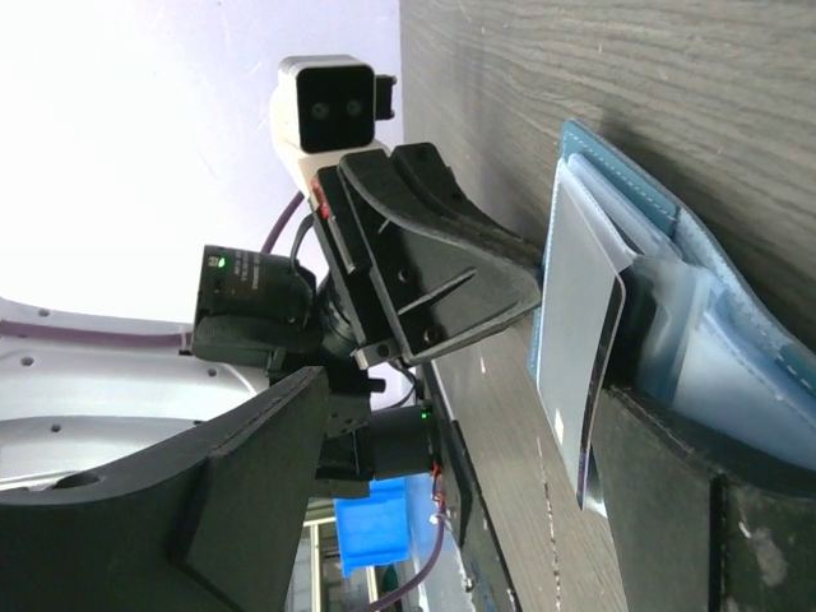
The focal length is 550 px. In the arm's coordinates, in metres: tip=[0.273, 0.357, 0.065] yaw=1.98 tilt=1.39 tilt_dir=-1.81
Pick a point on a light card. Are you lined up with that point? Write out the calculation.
Light card: at (575, 319)
Going straight down, the gripper lands at: (562, 370)
Gap right in the image: about 0.007 m
Gap up in the image: about 0.017 m
Image right, in the arm's axes = (cos(yaw), sin(yaw)) = (cos(1.98), sin(1.98)) = (-0.398, 0.917)
Image up, in the arm's axes = (-sin(yaw), cos(yaw)) = (-0.917, -0.398)
Move = gap right * image right + gap up * image up = 0.007 * (-0.398, 0.917) + 0.017 * (-0.917, -0.398) = (-0.018, 0.000) m
Goal = tip + move = (0.273, 0.357) + (-0.018, 0.000) = (0.255, 0.357) m
Distance to move = sqrt((-0.018)^2 + 0.000^2) = 0.018 m
Lined up (within 0.02 m)? 0.018 < 0.02, so yes
